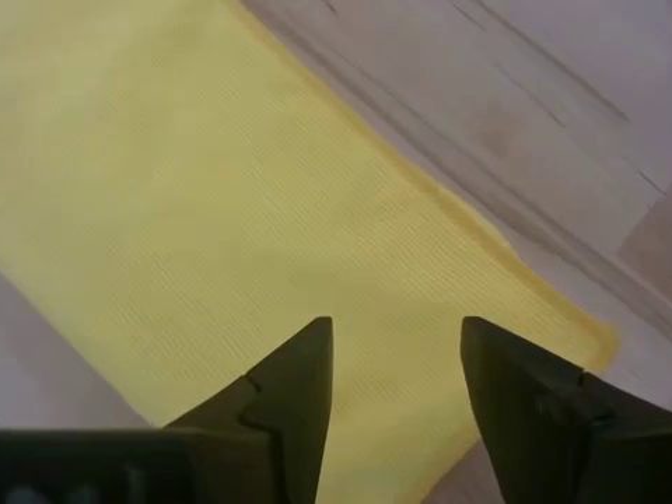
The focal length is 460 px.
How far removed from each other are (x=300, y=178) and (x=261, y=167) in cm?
1.8

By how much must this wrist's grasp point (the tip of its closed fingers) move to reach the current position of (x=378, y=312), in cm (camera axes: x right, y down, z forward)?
(0.2, 0.6, 7.9)

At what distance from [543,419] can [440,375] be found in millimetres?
117

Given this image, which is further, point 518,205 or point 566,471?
point 518,205

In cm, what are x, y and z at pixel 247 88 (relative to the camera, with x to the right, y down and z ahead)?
(-4.0, -7.4, 20.7)

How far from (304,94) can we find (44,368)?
162 mm

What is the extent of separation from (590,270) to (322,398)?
146 millimetres

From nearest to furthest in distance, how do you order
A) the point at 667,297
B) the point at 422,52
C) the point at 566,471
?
the point at 566,471 → the point at 667,297 → the point at 422,52

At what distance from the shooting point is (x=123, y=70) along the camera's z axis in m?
0.213

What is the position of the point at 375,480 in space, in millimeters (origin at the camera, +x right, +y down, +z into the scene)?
(16, 90, 177)

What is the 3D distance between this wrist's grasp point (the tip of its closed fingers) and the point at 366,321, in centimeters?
7.9

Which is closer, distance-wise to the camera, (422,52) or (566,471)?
(566,471)

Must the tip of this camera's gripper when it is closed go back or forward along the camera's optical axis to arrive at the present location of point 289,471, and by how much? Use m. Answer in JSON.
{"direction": "back", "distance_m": 0.045}

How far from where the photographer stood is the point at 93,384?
19.2 cm

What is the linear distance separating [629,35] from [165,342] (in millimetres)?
244

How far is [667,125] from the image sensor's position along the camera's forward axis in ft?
0.623

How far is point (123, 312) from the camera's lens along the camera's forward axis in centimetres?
19.5

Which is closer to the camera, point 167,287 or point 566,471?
point 566,471

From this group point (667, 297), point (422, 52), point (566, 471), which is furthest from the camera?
point (422, 52)

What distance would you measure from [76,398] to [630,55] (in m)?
0.281

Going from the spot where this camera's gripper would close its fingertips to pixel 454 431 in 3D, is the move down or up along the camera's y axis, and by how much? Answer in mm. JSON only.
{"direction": "down", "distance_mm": 52}

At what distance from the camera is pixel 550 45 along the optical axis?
0.200 meters

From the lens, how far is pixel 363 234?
0.193m

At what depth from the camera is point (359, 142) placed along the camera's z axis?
199 mm

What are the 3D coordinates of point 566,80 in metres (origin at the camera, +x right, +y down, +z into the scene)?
(0.102, -0.076, 0.197)

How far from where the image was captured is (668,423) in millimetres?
58

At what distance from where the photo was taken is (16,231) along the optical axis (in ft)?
0.670
